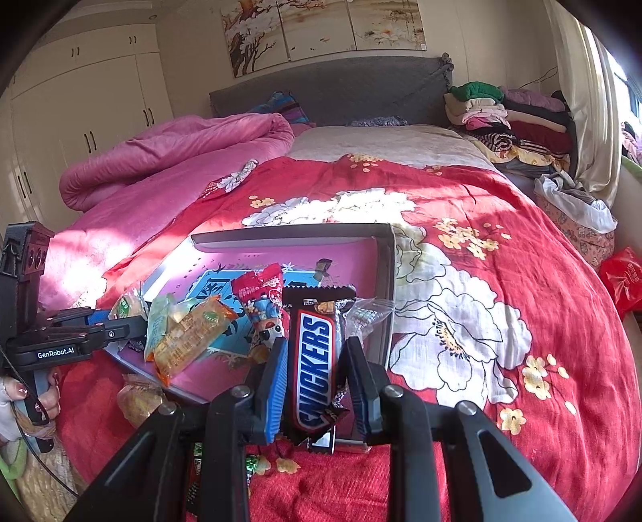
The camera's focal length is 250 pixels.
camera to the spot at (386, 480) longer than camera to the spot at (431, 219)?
no
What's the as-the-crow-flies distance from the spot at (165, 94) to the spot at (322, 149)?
about 2587 millimeters
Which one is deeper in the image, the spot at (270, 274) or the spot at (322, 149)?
the spot at (322, 149)
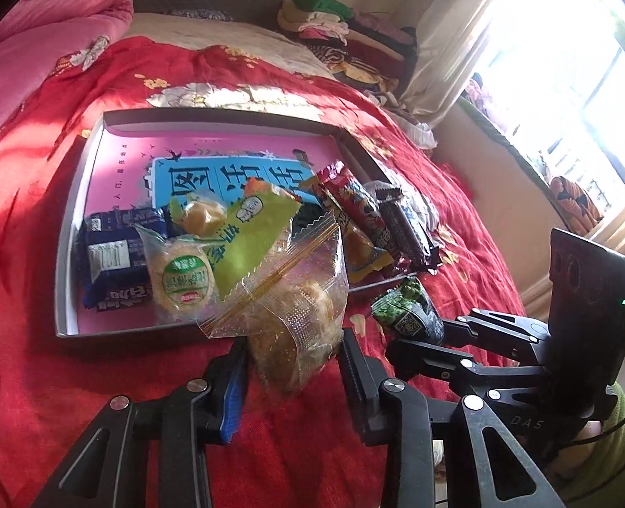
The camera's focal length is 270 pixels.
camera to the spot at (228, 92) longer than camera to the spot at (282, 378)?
yes
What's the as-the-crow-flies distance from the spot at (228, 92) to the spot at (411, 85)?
about 1677 millimeters
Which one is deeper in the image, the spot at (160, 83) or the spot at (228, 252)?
the spot at (160, 83)
